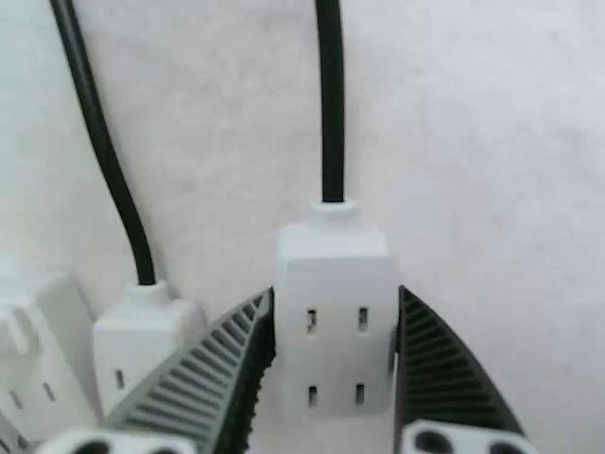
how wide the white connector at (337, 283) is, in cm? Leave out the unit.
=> 3.1
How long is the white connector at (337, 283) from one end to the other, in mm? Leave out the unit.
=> 58
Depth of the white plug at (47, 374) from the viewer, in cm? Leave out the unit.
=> 13.2
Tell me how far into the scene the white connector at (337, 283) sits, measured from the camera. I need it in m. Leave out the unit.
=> 0.108
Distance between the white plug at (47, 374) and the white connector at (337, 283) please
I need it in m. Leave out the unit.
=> 0.095
